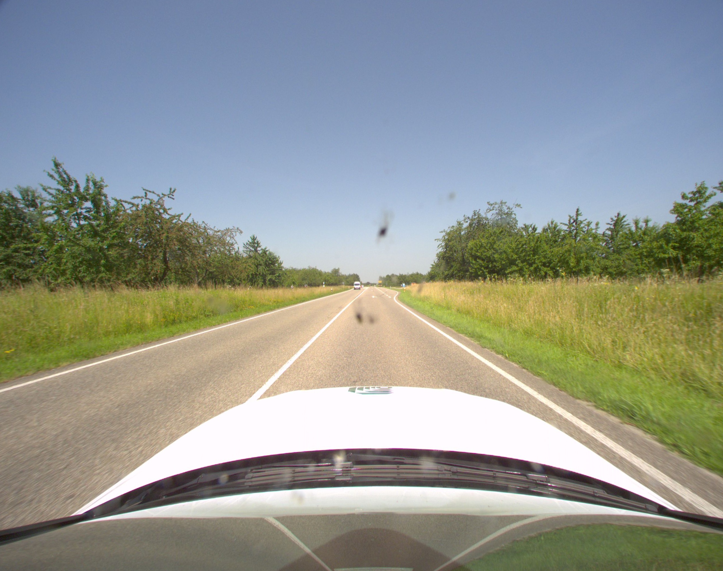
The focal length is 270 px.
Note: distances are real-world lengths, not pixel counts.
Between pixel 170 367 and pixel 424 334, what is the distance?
6.40 m

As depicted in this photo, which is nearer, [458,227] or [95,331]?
[95,331]

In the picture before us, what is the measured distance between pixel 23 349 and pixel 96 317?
2.87 meters

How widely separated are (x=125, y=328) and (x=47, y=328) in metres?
2.04

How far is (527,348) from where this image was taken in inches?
230

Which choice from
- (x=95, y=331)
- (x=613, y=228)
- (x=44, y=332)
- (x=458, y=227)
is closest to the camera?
(x=44, y=332)

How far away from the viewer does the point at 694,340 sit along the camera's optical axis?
4.86 metres

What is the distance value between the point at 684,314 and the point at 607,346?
1808 millimetres

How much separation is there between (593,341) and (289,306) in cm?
1782

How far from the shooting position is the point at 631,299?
745 cm

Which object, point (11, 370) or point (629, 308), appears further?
point (629, 308)

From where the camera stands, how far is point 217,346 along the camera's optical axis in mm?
6896

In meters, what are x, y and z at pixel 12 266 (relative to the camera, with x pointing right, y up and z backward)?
(-27.91, 1.39, -21.32)

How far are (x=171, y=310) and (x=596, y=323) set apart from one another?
48.9ft

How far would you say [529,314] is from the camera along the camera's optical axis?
8.91 meters

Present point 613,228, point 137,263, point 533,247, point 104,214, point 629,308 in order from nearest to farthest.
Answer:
point 629,308 < point 104,214 < point 137,263 < point 533,247 < point 613,228

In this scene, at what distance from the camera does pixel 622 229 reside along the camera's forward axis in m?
34.4

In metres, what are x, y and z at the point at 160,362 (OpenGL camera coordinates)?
(-4.19, -1.59, -5.51)

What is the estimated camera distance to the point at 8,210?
68.3 feet

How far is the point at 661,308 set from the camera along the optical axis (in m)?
5.92

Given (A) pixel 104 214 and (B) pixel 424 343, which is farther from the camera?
(A) pixel 104 214

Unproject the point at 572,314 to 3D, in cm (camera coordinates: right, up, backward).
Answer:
(572, -84, -751)

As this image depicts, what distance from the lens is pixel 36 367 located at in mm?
5046
